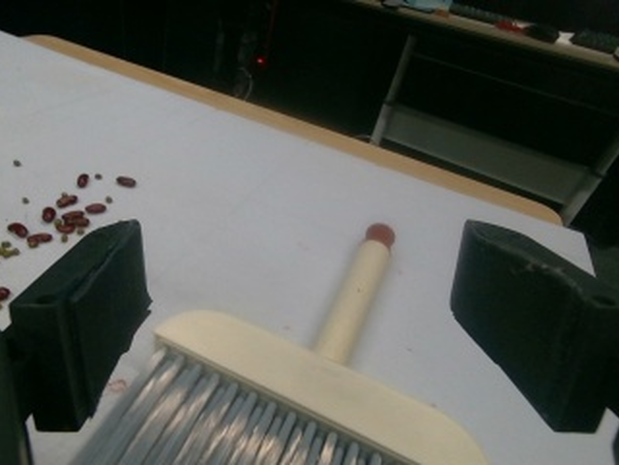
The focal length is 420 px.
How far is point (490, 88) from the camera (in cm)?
144.6
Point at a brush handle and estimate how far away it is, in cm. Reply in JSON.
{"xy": [343, 326], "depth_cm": 25.4}
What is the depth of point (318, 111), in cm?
184.3
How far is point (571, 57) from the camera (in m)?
0.934
